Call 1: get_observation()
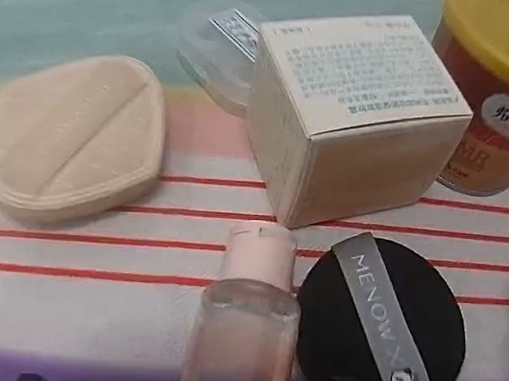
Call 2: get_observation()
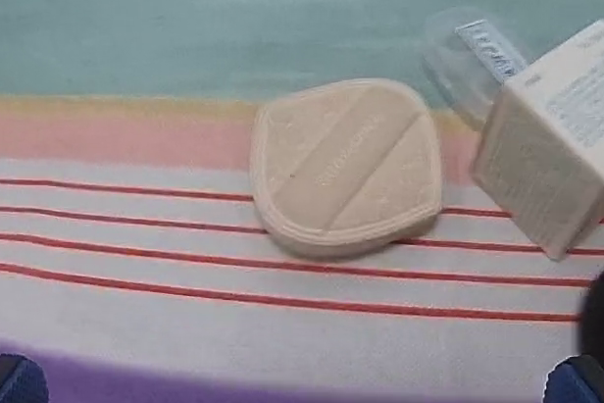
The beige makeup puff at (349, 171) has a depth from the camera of 193 millimeters.
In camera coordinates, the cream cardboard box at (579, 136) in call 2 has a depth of 152 millimeters.
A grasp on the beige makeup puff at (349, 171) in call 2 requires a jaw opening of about 63 millimeters.
